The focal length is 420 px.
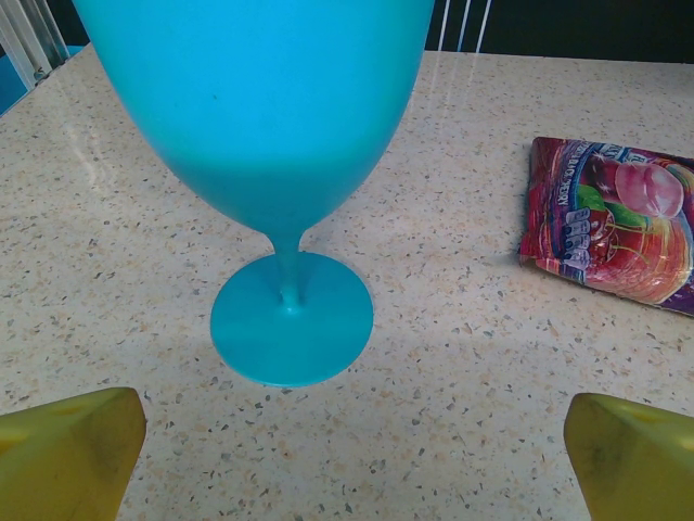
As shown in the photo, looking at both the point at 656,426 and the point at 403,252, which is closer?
the point at 656,426

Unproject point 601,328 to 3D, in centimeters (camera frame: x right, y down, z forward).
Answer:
(12.0, 3.2, 19.7)

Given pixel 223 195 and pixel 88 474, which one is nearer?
pixel 88 474

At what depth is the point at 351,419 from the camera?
166 mm

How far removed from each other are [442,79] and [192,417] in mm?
333

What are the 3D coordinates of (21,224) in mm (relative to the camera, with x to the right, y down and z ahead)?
(-183, -20, 234)

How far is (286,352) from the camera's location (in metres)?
0.18

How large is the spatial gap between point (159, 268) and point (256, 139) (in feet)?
0.51

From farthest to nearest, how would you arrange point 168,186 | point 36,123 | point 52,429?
1. point 36,123
2. point 168,186
3. point 52,429

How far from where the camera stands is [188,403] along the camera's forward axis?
168 millimetres

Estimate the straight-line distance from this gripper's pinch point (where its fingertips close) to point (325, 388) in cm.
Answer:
8.4

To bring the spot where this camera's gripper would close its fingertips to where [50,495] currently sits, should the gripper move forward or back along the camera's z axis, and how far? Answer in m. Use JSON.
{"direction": "back", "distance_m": 0.025}

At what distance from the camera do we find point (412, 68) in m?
0.10

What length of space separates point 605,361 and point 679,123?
0.26 m

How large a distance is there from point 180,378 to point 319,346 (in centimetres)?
5.9

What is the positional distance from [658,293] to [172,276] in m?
0.23

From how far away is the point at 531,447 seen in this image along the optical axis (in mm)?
160

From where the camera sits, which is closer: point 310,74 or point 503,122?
point 310,74

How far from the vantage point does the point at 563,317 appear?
7.91 inches

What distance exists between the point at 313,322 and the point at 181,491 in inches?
3.19

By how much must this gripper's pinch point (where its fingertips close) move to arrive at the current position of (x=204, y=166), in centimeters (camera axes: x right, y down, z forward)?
(-3.3, -5.5, 0.1)

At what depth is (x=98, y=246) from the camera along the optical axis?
22.4 cm

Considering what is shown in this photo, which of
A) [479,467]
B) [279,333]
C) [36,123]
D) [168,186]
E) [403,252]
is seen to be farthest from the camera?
[36,123]

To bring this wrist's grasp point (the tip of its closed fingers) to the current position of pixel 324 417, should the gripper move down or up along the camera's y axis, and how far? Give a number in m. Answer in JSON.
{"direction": "down", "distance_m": 0.028}

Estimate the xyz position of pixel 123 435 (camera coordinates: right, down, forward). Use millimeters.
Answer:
(-47, 37, 88)

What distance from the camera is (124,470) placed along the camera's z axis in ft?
0.29

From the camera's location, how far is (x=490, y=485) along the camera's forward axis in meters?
0.15
